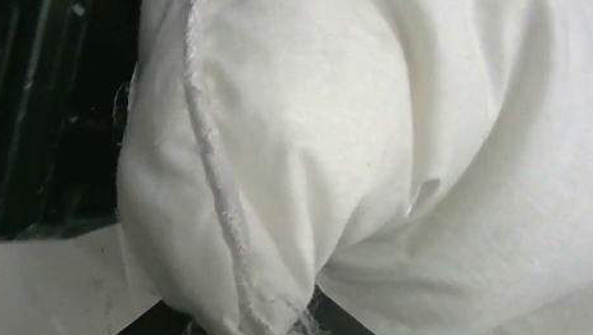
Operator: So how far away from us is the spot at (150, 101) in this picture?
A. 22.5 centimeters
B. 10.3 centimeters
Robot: B
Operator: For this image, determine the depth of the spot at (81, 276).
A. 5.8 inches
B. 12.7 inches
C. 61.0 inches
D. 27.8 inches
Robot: B
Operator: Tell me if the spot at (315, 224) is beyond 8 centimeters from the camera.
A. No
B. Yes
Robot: B
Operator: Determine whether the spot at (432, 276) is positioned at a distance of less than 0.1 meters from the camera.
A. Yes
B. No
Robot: B
